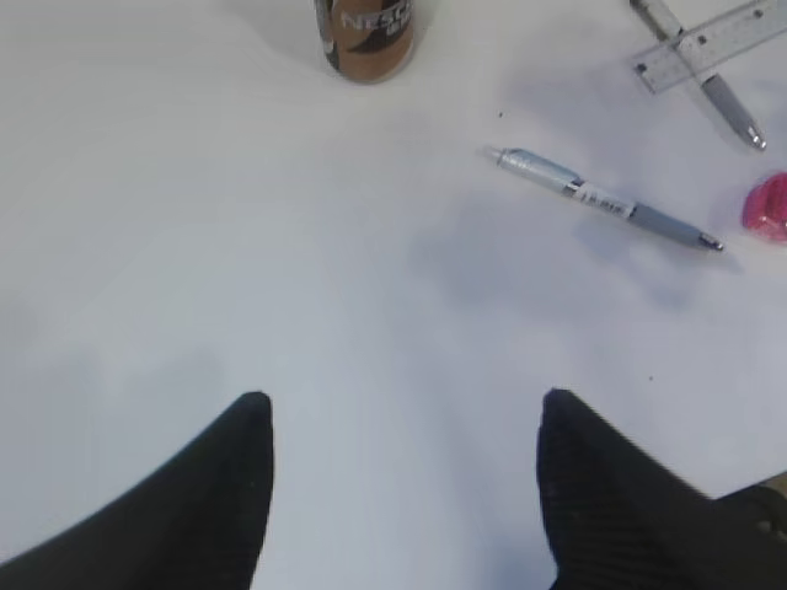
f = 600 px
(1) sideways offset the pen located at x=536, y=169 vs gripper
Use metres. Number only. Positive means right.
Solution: 0.081
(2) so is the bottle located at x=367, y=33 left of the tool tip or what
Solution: Yes.
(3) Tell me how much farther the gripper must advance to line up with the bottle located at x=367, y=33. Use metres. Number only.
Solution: 0.259
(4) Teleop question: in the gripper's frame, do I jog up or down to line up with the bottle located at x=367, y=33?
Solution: up
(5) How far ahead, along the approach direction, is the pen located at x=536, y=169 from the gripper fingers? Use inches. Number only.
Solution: 10.2
